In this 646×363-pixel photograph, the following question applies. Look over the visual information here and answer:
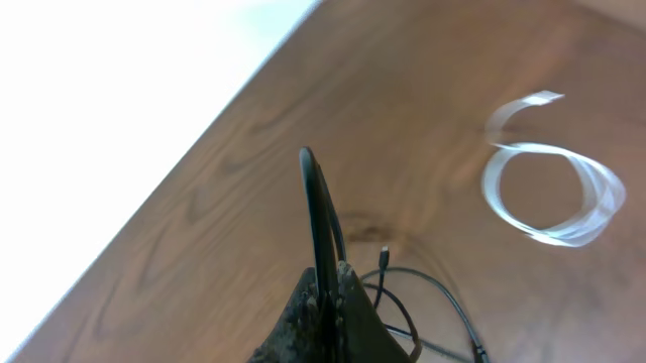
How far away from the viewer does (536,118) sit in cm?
38.4

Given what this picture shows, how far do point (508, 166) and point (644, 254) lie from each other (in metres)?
0.148

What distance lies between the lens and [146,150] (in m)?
0.481

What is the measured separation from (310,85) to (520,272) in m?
0.367

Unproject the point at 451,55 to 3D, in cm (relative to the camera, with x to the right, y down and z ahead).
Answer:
(17.6, -16.6, 43.6)

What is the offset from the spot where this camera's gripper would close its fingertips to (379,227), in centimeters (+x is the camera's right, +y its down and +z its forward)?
(7.5, 2.5, 32.0)

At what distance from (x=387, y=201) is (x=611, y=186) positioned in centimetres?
23.7

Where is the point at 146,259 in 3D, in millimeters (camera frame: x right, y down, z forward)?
(-275, 127, 518)

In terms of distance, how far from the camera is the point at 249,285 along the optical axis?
0.452 meters

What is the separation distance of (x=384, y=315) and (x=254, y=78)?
1.315 ft

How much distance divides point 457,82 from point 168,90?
385 mm

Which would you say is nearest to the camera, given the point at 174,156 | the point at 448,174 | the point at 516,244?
the point at 516,244

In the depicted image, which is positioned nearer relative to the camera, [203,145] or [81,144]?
[81,144]

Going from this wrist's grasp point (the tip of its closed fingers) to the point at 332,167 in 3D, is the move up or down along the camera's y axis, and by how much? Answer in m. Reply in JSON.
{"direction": "up", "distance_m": 0.052}

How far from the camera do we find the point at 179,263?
0.497 m

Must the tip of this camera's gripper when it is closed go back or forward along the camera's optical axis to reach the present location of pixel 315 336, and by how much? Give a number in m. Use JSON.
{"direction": "back", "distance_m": 0.025}

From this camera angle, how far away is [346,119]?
1.521 feet

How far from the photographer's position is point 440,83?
43.2 centimetres

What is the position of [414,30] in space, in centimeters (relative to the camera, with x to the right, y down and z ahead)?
(13.4, -21.2, 46.2)

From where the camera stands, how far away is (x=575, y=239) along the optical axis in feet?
1.131

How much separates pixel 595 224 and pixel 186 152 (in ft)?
1.823

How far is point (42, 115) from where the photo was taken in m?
0.357

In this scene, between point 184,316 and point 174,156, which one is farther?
point 174,156

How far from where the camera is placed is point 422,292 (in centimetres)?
38.1

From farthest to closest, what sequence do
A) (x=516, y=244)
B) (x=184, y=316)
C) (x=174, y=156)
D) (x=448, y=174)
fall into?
(x=174, y=156)
(x=184, y=316)
(x=448, y=174)
(x=516, y=244)

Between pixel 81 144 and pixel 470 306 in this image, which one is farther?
pixel 81 144

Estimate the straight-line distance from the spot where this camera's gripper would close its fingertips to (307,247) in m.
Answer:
0.349
